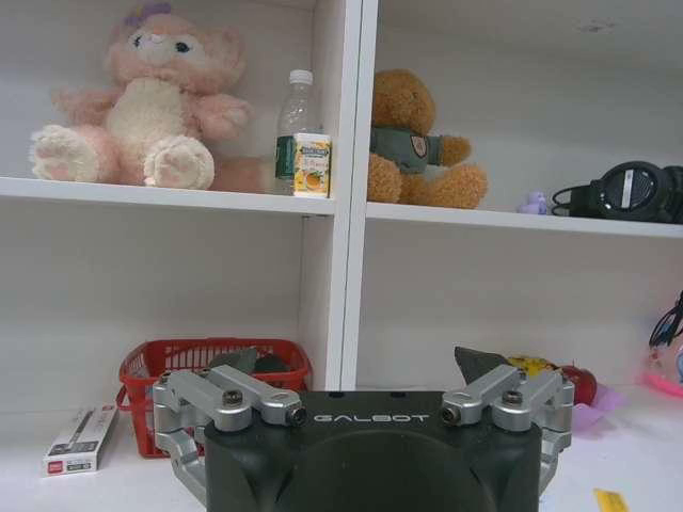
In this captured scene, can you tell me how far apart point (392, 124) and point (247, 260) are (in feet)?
1.06

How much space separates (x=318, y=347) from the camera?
0.56m

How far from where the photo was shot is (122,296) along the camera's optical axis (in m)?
0.66

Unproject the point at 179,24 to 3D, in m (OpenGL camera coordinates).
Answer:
(-0.211, 0.318, -0.557)

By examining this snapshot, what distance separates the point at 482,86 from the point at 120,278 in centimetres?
71.7

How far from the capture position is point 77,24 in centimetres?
61.2

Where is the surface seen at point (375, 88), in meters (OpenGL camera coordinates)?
(0.061, 0.269, -0.651)

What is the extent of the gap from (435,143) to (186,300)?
481mm

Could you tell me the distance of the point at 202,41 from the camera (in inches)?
22.55

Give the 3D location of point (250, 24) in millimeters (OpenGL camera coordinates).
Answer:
(-138, 380, -666)

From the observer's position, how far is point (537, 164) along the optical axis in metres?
0.81

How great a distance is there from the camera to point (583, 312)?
2.865 ft

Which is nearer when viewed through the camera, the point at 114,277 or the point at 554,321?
the point at 114,277

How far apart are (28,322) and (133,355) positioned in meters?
0.19

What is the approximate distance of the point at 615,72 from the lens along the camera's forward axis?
2.741ft

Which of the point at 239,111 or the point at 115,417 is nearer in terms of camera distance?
the point at 239,111

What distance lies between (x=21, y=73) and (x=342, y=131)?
0.49 m

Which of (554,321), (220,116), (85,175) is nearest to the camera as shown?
(85,175)

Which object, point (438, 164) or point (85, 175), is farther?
point (438, 164)

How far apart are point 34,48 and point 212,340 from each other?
0.51 meters

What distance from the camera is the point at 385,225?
2.465 feet

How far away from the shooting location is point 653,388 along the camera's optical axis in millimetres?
897

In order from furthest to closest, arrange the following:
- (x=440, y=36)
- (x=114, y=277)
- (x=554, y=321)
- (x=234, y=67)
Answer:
1. (x=554, y=321)
2. (x=440, y=36)
3. (x=114, y=277)
4. (x=234, y=67)
